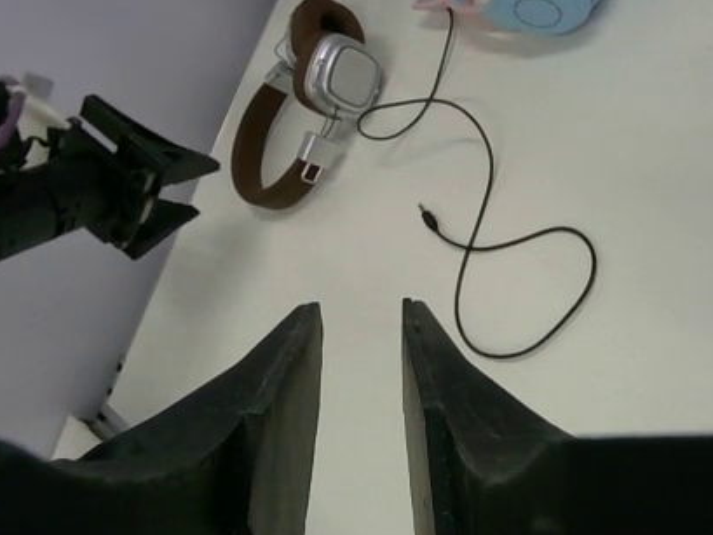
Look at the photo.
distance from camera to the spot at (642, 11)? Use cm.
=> approximately 44.1cm
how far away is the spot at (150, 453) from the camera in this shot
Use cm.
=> approximately 7.3cm
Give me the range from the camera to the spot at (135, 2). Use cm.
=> approximately 78.7cm
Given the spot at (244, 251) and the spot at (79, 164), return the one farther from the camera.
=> the spot at (244, 251)
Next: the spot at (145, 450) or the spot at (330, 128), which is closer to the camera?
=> the spot at (145, 450)
